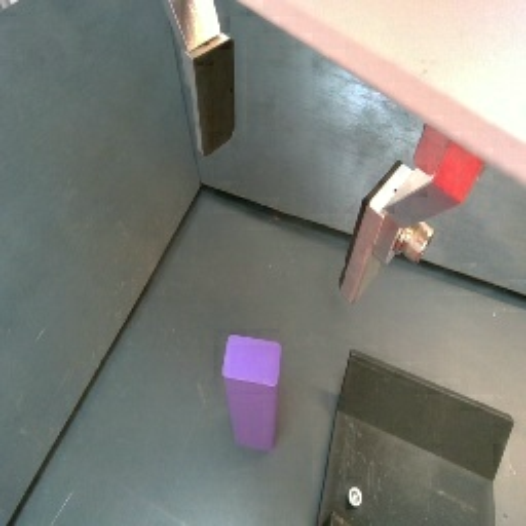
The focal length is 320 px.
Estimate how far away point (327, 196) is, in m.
0.360
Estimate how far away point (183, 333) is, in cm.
31.2
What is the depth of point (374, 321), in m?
0.316
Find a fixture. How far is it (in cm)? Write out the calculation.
Position in the image: (422, 453)
Edge pixels: (333, 437), (498, 468)
Span in pixels = √((498 - 333)² + (468 - 437)²) = 168 px
Physical span ≈ 12.2 cm
Distance = focal length × physical span / span in pixels = 320 × 12.2 / 168 = 23.2 cm
